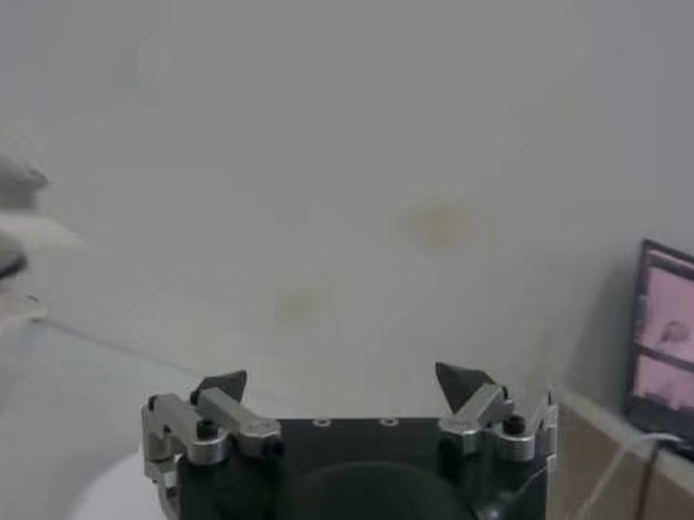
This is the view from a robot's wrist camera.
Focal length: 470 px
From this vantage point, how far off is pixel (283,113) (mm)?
around 672 millimeters
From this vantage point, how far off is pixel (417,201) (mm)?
around 692 millimeters
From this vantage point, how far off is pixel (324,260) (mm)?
around 682 millimeters
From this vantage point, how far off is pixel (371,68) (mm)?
around 680 millimeters
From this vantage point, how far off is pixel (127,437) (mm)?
around 445 millimeters
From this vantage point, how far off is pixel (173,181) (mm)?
around 661 millimeters
